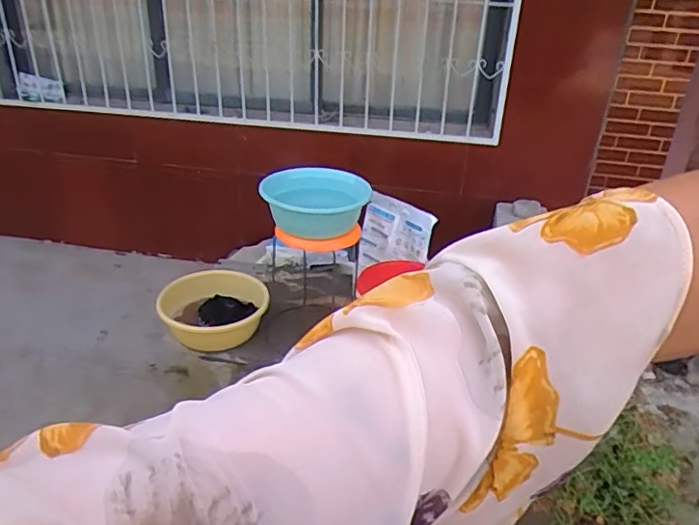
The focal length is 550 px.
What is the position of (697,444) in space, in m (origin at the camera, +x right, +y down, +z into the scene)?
(1.371, 0.715, 2.181)

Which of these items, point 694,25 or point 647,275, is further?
point 694,25

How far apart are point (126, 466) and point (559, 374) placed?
17.8 cm

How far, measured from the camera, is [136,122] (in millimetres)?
2470

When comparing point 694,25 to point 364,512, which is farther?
point 694,25

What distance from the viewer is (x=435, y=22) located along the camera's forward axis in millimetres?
2520

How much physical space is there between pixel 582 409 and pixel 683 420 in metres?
2.509

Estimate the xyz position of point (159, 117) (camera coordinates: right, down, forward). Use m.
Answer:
(-0.847, -0.648, 2.469)

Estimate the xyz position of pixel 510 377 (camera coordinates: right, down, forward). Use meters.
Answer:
(0.068, 0.049, 0.235)

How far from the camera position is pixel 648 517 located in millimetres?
1872

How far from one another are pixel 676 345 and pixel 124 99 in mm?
2533

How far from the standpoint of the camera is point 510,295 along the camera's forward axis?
0.246m

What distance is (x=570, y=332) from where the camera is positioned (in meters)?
0.236

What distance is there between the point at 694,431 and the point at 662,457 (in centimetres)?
28.1

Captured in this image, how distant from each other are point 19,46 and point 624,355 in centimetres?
272.8

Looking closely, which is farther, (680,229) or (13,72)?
(13,72)

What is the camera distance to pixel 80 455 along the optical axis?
0.205m

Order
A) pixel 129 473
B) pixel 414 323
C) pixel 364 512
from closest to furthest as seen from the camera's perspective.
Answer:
pixel 129 473 < pixel 364 512 < pixel 414 323

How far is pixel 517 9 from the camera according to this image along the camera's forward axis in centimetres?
239.6

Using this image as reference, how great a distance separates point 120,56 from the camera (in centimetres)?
232.3

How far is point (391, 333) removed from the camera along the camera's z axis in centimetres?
23.9

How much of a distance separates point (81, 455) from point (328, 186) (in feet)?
5.456

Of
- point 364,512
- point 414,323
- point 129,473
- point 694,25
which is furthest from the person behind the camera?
point 694,25
